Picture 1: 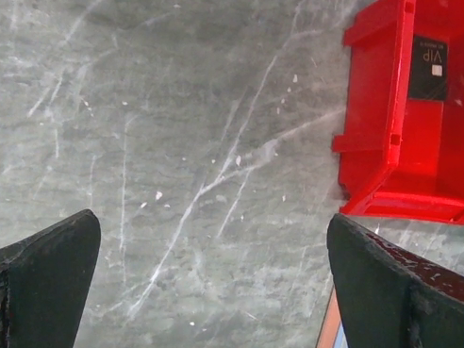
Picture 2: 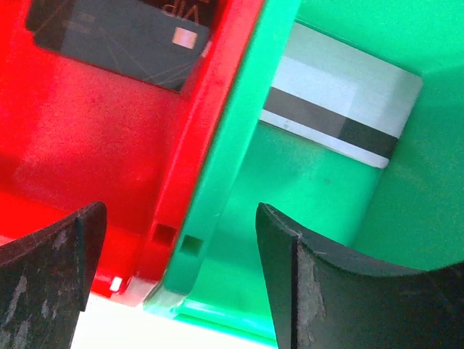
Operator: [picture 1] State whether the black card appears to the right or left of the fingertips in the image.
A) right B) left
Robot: A
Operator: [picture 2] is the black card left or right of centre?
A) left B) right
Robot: A
